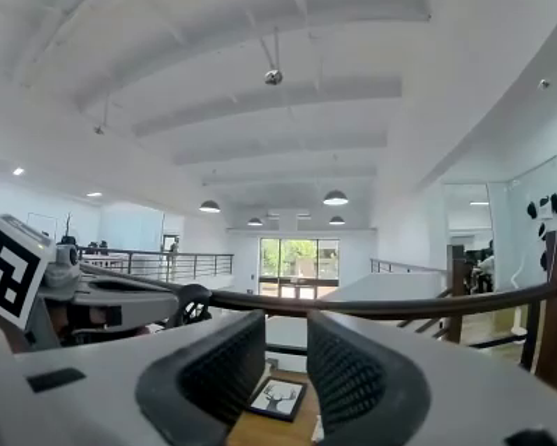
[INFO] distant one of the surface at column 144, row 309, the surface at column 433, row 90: the surface at column 433, row 90
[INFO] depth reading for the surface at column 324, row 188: 585 cm
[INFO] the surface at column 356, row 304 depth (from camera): 81 cm
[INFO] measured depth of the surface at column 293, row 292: 597 cm
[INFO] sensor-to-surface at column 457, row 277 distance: 171 cm
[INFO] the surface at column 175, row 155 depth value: 505 cm
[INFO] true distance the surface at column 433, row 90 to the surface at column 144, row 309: 271 cm
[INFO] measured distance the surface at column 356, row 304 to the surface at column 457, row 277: 175 cm
